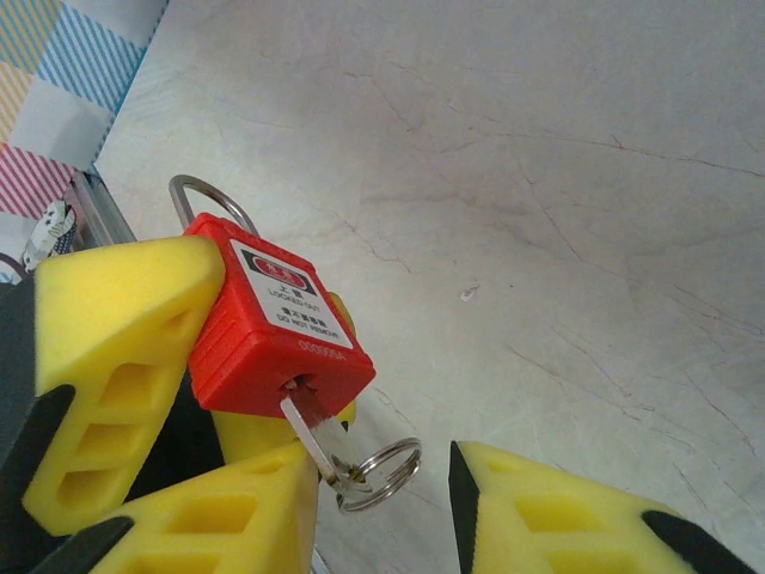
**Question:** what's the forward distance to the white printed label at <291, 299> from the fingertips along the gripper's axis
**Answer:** about 1.1 in

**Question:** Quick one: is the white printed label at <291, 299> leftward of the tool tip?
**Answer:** yep

